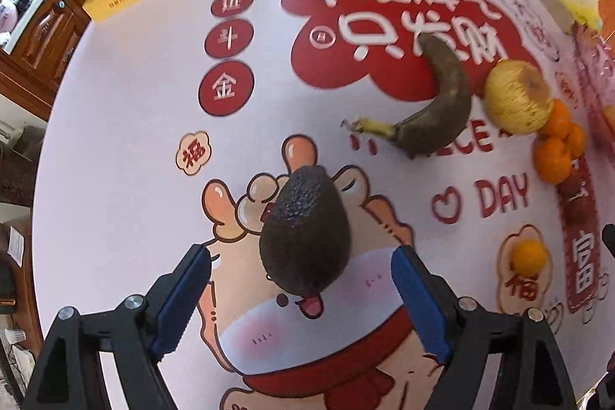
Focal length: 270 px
> If you stood facing the lens, would the avocado be on your right compared to the dark banana?
yes
> Starting at the avocado and applying the offset to the dark banana twice, on which side of the dark banana do you land, left or right?
right
> Would the yellow-brown pear get closer to the centre if the camera's view shifted left?
no
> In a y-up frame laid over the photo, is the y component of the offset vector from the avocado toward the dark banana negative or positive?
positive
> On which side should I place a label so it sits over the yellow-brown pear, left or right?
right
> Ranked by vertical place in the image, with rank 1 nearest the top edge, which of the avocado or the yellow-brown pear has the higher-numbered rank?
the avocado
